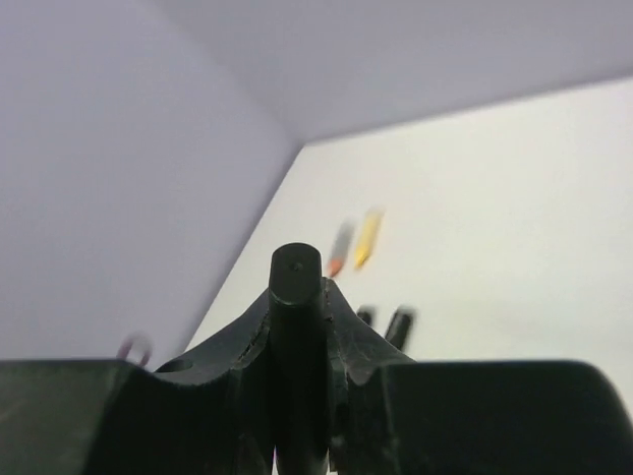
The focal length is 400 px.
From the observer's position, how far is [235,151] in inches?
32.26

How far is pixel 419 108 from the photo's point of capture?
64.1 centimetres

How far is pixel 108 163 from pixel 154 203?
10.0 cm

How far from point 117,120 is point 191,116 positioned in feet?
0.440

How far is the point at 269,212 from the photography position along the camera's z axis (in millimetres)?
833

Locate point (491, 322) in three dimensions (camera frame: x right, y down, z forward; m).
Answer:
(0.171, 0.084, 0.391)

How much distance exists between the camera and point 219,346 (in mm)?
87

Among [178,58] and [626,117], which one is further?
[178,58]

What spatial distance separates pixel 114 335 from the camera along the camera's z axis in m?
0.684

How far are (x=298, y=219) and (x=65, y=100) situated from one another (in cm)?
42.1

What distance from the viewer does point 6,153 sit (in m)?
0.581

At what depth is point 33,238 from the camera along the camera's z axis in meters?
0.606

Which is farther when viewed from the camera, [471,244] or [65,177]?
[65,177]

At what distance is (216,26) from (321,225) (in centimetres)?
38.6

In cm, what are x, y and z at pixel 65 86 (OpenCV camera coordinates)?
(-39.4, -23.7, 62.5)

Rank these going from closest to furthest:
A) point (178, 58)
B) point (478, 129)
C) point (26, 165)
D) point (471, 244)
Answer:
point (471, 244)
point (478, 129)
point (26, 165)
point (178, 58)

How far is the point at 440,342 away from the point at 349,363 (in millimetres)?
371

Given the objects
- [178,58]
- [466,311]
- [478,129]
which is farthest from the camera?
[178,58]

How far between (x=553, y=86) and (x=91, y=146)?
684 mm

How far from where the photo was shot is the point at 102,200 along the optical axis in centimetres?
66.5

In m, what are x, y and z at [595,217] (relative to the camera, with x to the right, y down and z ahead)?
(0.267, -0.019, 0.379)

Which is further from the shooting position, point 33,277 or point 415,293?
point 33,277

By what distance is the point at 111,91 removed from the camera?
0.667m
